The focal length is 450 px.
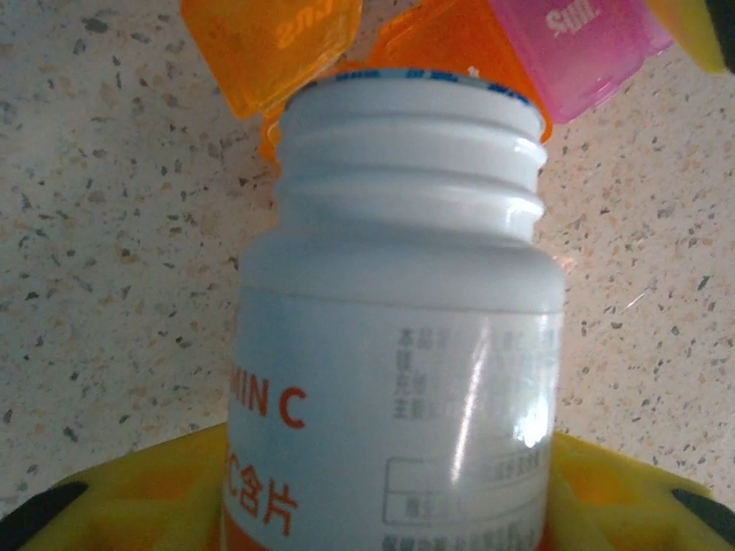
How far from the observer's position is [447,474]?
49mm

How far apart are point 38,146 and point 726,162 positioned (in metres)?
0.190

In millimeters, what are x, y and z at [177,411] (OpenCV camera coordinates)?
(-49, 35, 115)

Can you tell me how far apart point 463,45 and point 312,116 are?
0.184ft

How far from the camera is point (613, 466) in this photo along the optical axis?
0.213 feet

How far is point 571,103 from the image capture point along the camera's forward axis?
3.99 inches

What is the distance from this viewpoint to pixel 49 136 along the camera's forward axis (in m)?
0.100

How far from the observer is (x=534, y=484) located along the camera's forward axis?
56 mm

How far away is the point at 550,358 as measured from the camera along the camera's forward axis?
5.7 centimetres

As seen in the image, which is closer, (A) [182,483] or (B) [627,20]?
(A) [182,483]

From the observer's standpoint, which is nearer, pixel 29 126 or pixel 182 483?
pixel 182 483

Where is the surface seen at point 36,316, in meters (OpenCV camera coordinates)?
(-0.079, 0.010, 0.105)

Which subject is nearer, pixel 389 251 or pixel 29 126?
pixel 389 251

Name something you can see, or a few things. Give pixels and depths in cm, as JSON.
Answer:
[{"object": "strip", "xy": [459, 47], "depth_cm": 9.5}]

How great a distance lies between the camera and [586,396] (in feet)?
0.459

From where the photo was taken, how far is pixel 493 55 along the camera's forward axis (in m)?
0.096

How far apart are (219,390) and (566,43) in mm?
117
